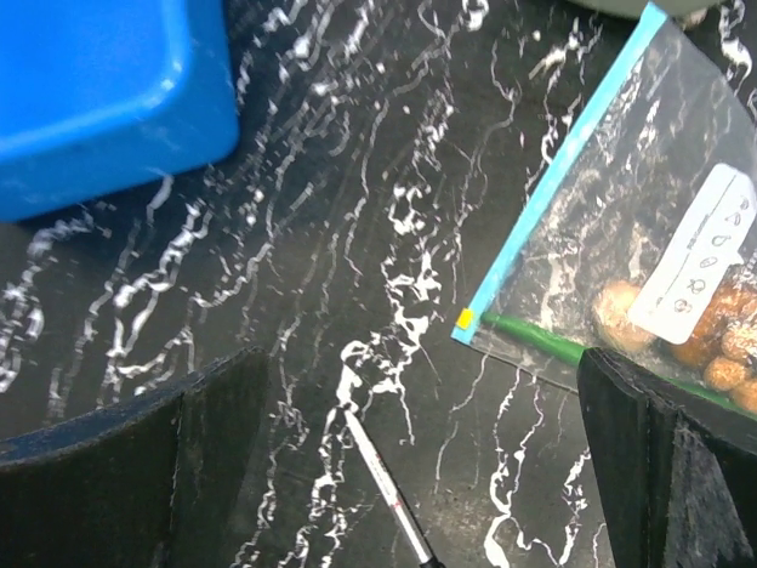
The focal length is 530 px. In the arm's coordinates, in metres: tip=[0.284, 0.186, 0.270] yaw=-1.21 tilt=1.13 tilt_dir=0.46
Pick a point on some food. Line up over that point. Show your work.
Food: at (624, 336)
Where the gripper would land: (500, 398)
Error right in the image ~ 0.085 m
Error up in the image ~ 0.036 m
Image right, in the arm's axes = (cos(yaw), sin(yaw)) = (cos(-1.21), sin(-1.21)) = (0.353, -0.936)
Image up, in the arm's axes = (-sin(yaw), cos(yaw)) = (0.936, 0.353)
Move = error right * image right + error up * image up = 0.085 * (0.353, -0.936) + 0.036 * (0.936, 0.353) = (0.064, -0.067) m
Goal = tip + move = (0.284, 0.186) + (0.064, -0.067) = (0.348, 0.119) m
Length of the move = sqrt(0.064**2 + (-0.067)**2) = 0.093 m
Lined up to begin with (within 0.02 m)? 0.093 >= 0.02, so no
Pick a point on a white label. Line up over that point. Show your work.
White label: at (703, 251)
Where the gripper would land: (500, 398)
Error right in the image ~ 0.133 m
Error up in the image ~ 0.084 m
Image right, in the arm's axes = (cos(yaw), sin(yaw)) = (cos(-1.21), sin(-1.21)) = (0.353, -0.936)
Image up, in the arm's axes = (-sin(yaw), cos(yaw)) = (0.936, 0.353)
Move = error right * image right + error up * image up = 0.133 * (0.353, -0.936) + 0.084 * (0.936, 0.353) = (0.126, -0.095) m
Goal = tip + move = (0.284, 0.186) + (0.126, -0.095) = (0.410, 0.091) m
Length of the move = sqrt(0.126**2 + (-0.095)**2) = 0.158 m
Lined up to begin with (within 0.02 m)? 0.158 >= 0.02, so no
